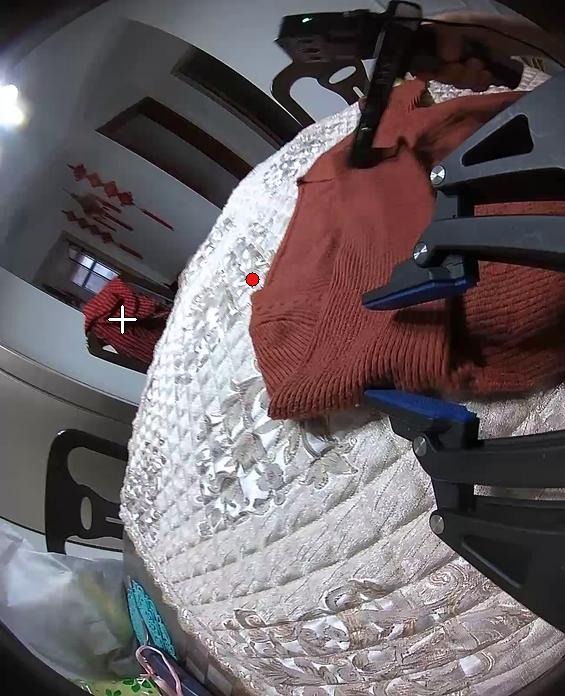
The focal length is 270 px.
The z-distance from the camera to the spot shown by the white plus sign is thirty-five inches.
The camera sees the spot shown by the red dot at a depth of twelve inches.
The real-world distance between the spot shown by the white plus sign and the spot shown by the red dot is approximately thirty-four inches.
